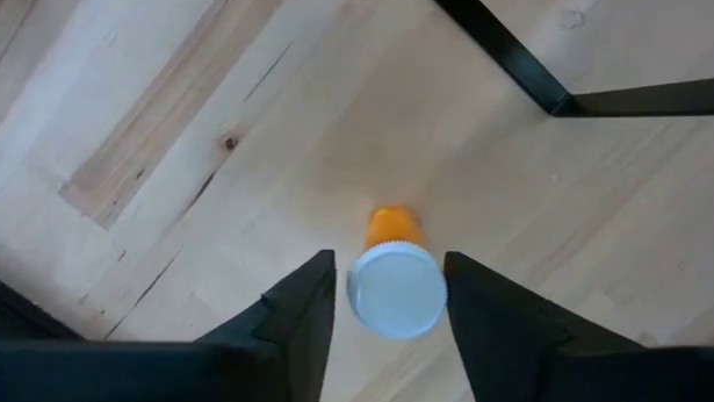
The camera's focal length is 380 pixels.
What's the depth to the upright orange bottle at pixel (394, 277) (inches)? 3.9 inches from the camera.
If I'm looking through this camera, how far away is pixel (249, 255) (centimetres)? Roughly 15.5 centimetres from the viewpoint.
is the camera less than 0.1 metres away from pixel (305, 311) Yes.
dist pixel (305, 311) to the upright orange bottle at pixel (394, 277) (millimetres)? Best guess: 35 millimetres.
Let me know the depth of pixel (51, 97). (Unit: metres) I'd say 0.143 metres.
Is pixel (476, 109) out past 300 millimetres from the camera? No.
